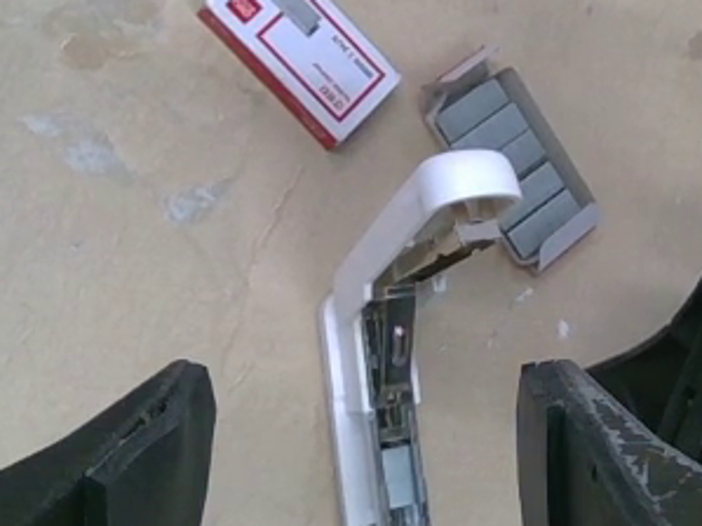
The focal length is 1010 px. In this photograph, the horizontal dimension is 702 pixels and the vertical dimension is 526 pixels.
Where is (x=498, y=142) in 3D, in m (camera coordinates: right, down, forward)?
(0.059, -0.048, 0.394)

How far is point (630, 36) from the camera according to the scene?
427mm

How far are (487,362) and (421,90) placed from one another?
0.11 m

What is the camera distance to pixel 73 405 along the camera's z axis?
0.34m

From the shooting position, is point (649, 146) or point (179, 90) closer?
point (179, 90)

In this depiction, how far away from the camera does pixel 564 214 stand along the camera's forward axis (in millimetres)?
399

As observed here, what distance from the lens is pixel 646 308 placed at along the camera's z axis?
0.42 meters

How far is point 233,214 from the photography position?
1.190ft

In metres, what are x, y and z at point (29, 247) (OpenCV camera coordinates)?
(-0.104, -0.006, 0.340)

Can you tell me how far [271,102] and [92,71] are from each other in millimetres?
63

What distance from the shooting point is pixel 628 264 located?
1.368 feet

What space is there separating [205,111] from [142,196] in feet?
0.12

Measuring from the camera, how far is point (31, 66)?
0.34 m

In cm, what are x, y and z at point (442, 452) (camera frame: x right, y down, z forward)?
(3.5, 7.0, 38.2)

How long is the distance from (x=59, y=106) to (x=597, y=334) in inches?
8.81

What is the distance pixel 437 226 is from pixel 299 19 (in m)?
0.12

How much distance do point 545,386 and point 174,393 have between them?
4.7 centimetres

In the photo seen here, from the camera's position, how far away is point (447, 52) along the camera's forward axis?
39.7 centimetres

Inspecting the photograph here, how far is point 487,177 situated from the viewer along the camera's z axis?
0.877 feet
